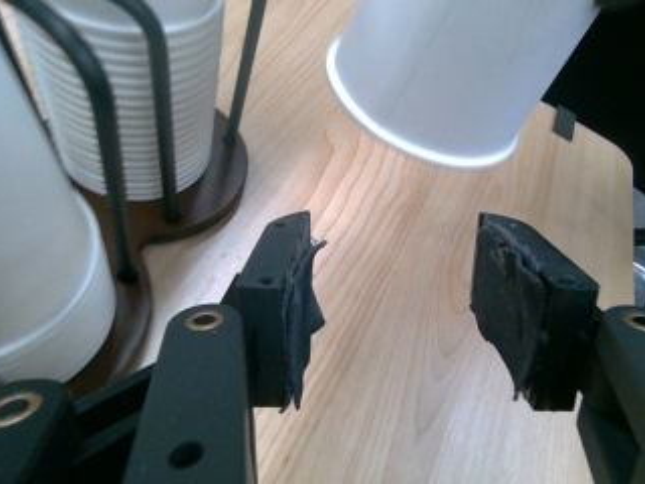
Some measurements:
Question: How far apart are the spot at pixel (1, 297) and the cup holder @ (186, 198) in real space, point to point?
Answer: ~12.2 cm.

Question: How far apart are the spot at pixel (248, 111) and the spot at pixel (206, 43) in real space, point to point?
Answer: ~12.6 cm.

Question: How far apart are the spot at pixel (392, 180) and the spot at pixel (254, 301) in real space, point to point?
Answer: ~24.0 cm.

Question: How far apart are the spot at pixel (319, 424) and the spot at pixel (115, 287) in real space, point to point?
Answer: ~11.2 cm.

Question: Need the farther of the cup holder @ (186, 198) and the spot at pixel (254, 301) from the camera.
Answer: The cup holder @ (186, 198).

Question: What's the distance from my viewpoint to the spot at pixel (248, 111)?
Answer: ~30.0 cm.

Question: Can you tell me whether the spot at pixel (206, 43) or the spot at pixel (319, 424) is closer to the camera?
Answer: The spot at pixel (206, 43).

